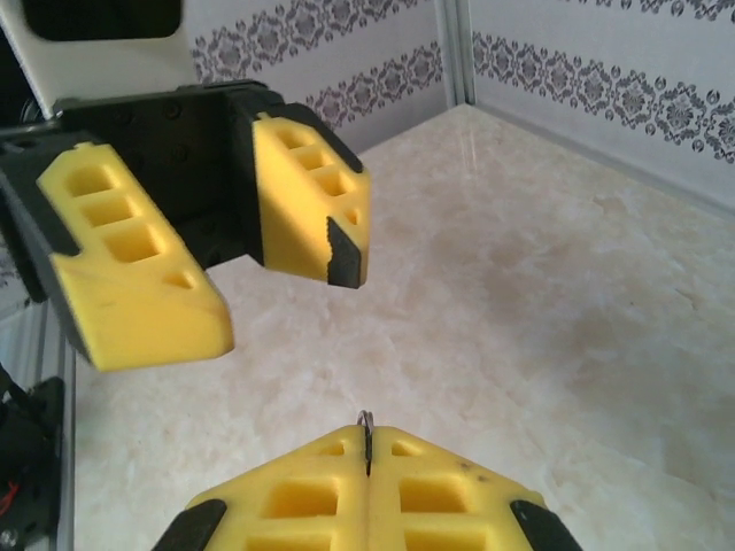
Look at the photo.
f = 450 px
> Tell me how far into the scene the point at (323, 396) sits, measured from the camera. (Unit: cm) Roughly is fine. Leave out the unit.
44
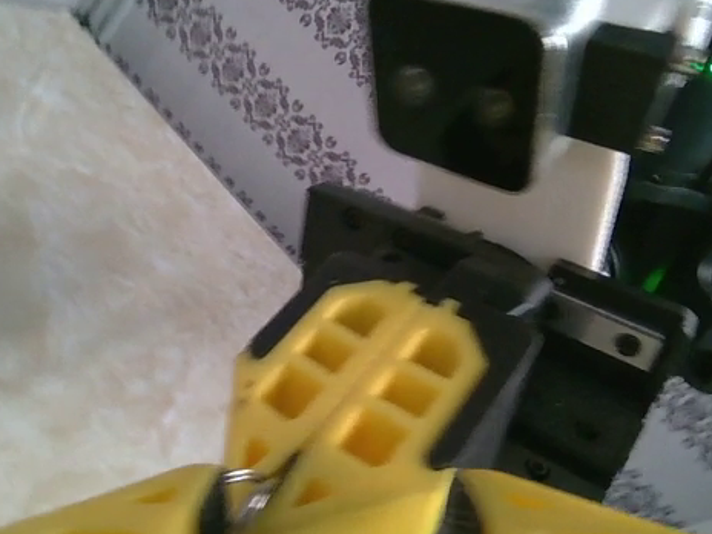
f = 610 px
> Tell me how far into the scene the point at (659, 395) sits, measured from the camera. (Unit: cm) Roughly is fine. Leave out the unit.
14
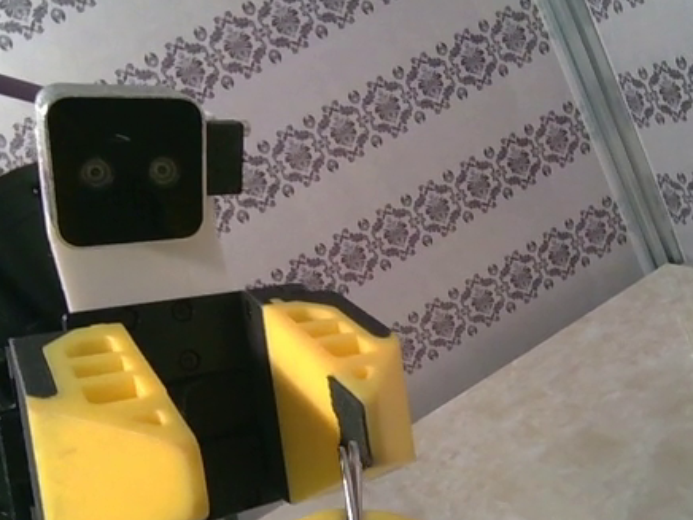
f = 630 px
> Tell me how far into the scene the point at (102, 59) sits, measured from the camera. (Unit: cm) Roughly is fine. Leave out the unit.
68
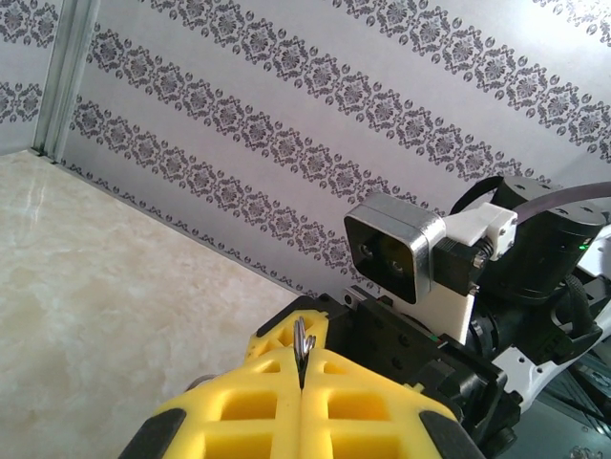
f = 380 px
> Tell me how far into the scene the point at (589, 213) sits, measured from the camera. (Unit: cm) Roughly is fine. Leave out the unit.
21
